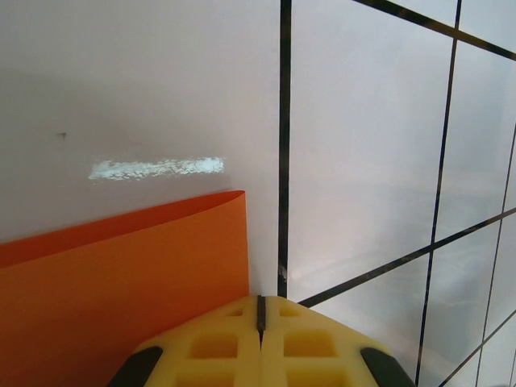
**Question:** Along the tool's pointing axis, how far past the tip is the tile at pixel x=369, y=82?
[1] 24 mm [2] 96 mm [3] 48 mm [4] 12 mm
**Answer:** 3

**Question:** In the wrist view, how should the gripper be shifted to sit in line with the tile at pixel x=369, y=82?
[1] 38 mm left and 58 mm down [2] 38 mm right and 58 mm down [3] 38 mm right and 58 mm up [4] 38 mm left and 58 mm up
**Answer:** 3

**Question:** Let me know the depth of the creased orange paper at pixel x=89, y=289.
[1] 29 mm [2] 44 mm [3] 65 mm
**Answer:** 3

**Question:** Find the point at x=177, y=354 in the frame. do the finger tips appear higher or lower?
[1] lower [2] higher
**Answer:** 2

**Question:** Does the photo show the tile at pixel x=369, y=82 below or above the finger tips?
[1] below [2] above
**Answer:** 2

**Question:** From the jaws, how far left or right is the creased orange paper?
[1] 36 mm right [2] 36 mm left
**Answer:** 2

